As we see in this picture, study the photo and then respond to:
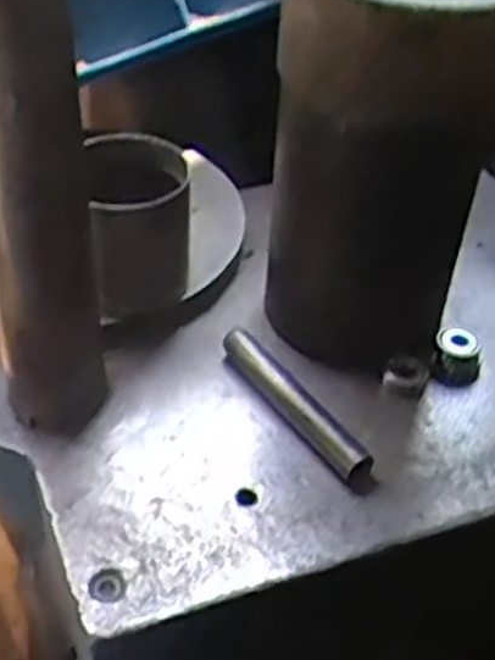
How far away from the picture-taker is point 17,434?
574 mm

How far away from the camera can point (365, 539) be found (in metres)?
0.524

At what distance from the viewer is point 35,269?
1.679ft

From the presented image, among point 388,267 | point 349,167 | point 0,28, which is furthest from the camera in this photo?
point 388,267

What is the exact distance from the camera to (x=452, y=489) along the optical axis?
0.559m

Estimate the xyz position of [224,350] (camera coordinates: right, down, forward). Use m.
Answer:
(-0.016, 0.015, 0.632)

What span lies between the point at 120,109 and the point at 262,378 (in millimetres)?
421

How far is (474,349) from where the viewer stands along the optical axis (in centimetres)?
63.6

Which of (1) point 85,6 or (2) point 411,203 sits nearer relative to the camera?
(2) point 411,203

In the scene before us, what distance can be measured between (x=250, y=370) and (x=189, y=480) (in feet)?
0.324

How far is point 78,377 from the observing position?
56.9cm

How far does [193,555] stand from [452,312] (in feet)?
0.951

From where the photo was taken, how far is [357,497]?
548 mm

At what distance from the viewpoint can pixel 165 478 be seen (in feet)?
1.813

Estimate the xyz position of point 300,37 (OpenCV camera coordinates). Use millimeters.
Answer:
(29, -160, 518)

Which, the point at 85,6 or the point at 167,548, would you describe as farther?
the point at 85,6

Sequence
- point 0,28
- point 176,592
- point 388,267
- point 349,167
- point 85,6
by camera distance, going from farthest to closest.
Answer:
point 85,6, point 388,267, point 349,167, point 176,592, point 0,28

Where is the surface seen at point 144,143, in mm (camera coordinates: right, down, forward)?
(-71, -128, 640)

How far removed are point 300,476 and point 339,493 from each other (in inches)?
1.06

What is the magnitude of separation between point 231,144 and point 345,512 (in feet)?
1.320

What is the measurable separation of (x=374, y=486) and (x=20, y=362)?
23.0 cm

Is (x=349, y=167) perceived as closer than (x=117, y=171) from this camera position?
Yes

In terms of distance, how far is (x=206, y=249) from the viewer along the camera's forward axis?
0.741m
